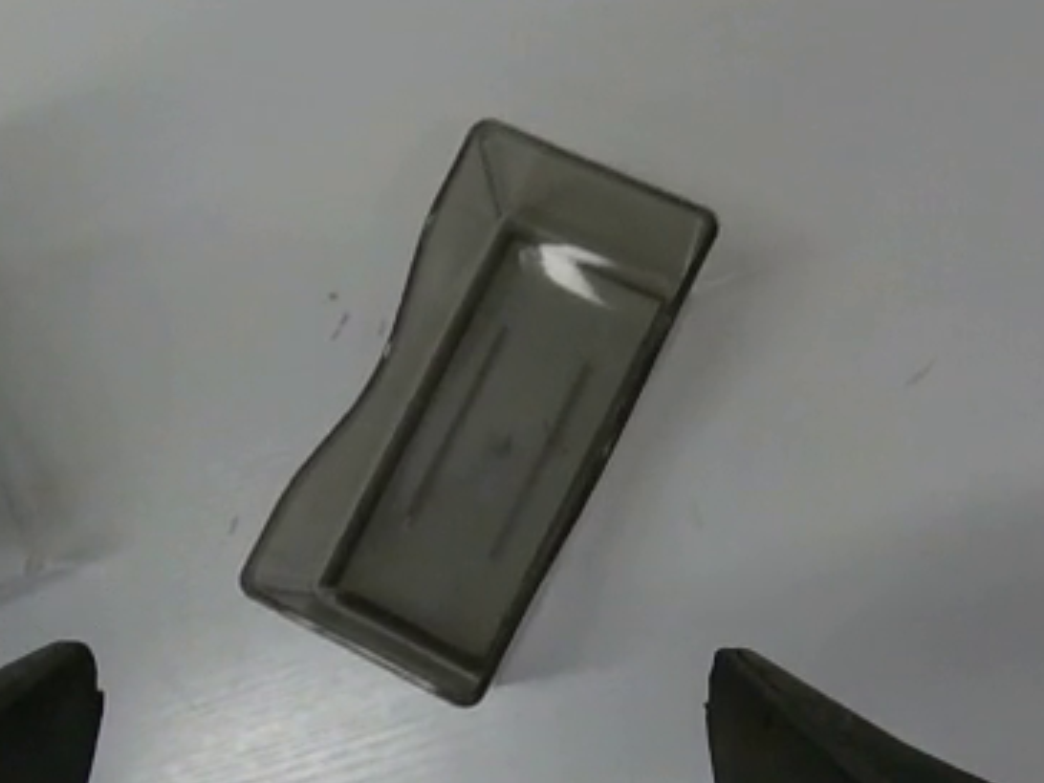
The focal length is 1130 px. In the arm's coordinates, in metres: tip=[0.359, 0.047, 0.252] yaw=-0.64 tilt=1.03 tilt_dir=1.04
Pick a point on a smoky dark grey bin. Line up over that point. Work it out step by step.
Smoky dark grey bin: pixel (489, 420)
Spot straight below the gripper: (554, 688)
Offset right in the image: about -0.021 m
Offset up in the image: about 0.092 m
Image right, in the arm's axes = (cos(yaw), sin(yaw)) = (cos(-0.64), sin(-0.64)) = (0.802, -0.597)
Image up, in the arm's axes = (-sin(yaw), cos(yaw)) = (0.597, 0.802)
Move = offset right * image right + offset up * image up = -0.021 * (0.802, -0.597) + 0.092 * (0.597, 0.802) = (0.038, 0.086) m
Target = tip + move = (0.359, 0.047) + (0.038, 0.086) = (0.397, 0.133) m
Length of the move = sqrt(0.038^2 + 0.086^2) = 0.094 m
Lined up already (within 0.02 m)? 0.094 >= 0.02, so no
